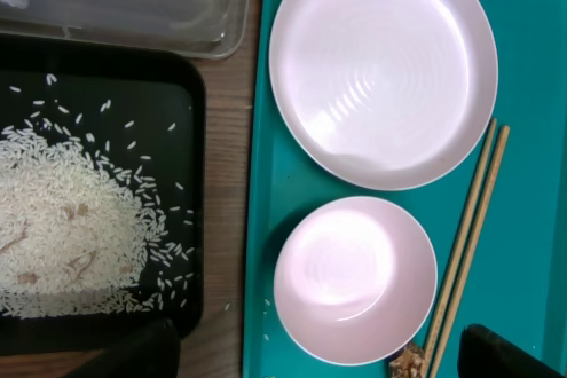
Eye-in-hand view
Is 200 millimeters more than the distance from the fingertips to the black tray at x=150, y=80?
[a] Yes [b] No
b
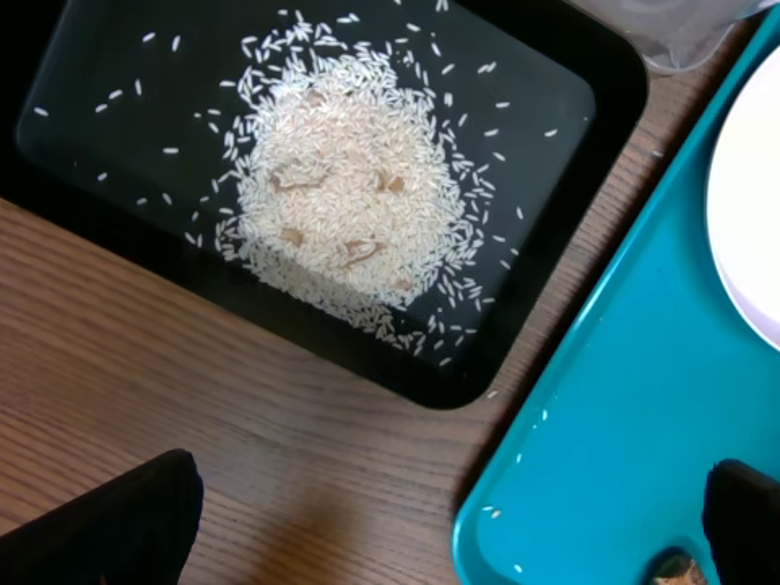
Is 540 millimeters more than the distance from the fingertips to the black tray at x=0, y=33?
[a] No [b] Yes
b
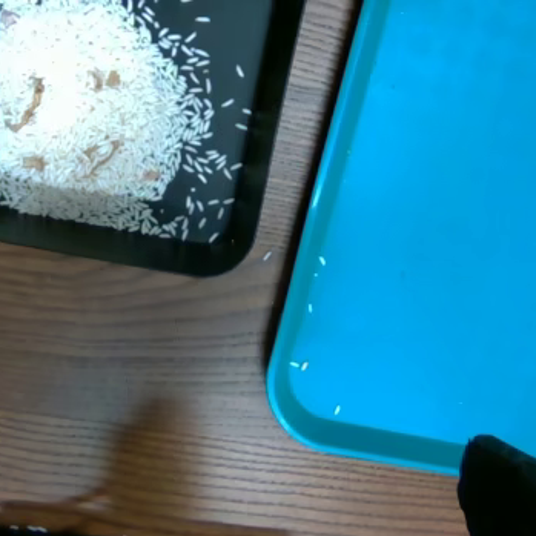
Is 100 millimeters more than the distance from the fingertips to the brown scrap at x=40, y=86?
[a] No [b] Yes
a
